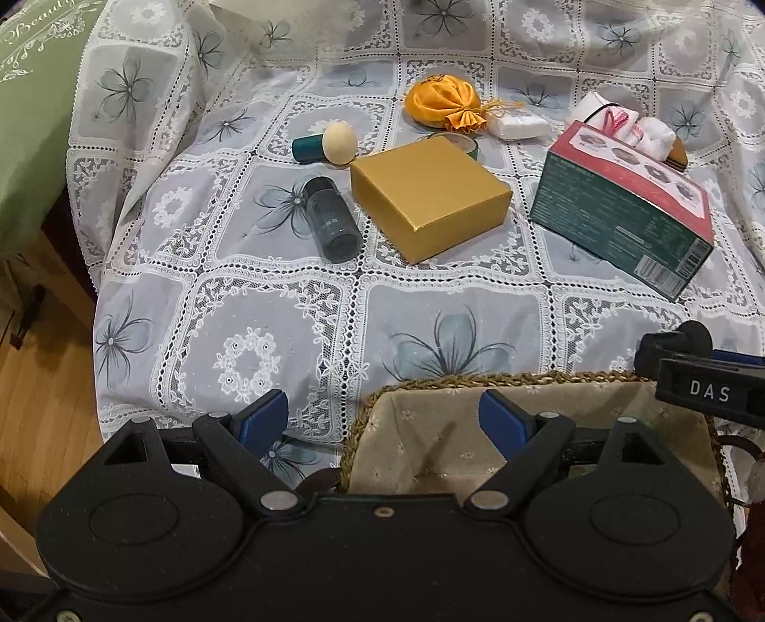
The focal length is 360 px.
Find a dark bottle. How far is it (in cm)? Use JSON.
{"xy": [333, 227], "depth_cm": 21.7}
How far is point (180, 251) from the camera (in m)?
0.243
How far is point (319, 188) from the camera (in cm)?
24.4
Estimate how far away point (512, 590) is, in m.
0.038
